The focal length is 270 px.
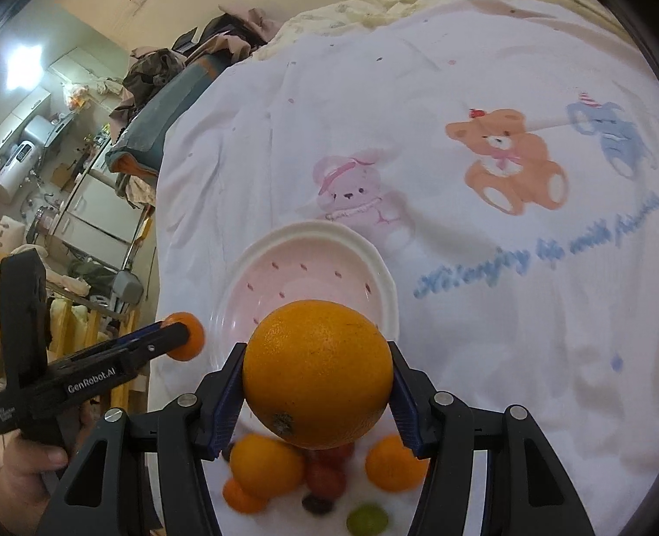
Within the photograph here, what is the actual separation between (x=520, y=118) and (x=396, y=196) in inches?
6.79

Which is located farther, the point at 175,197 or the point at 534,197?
the point at 175,197

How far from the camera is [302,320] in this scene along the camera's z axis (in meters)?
0.09

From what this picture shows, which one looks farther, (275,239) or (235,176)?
(235,176)

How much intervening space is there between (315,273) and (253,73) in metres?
0.57

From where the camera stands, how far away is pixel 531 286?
0.15 meters

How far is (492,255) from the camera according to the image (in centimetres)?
17.1

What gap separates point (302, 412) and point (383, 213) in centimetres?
20.3

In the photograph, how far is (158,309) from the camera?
306 mm

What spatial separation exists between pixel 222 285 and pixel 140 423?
25.3cm

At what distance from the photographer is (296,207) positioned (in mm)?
302

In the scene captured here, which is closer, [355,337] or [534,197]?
[355,337]

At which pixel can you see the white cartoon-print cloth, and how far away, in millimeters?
[499, 294], 160 millimeters

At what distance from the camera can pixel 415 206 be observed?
8.92 inches

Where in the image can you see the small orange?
(191, 342)

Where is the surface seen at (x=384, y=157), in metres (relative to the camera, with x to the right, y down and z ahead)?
(0.060, -0.118, 0.266)

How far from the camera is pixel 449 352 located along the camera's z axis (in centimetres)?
17.0

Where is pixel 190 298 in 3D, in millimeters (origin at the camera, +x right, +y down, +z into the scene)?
(-179, 38, 312)

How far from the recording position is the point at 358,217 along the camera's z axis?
0.26 meters
